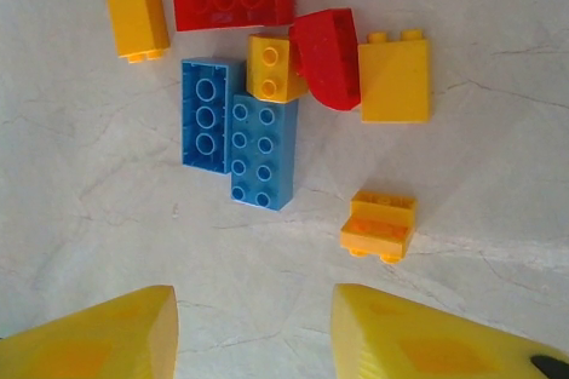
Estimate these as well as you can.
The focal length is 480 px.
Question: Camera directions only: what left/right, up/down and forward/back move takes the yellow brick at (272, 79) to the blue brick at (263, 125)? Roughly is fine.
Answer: Left: 0 inches / down: 1 inch / forward: 1 inch

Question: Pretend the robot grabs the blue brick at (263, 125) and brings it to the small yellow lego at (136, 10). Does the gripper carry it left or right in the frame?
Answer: Left

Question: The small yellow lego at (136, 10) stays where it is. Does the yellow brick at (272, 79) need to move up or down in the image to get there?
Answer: Up

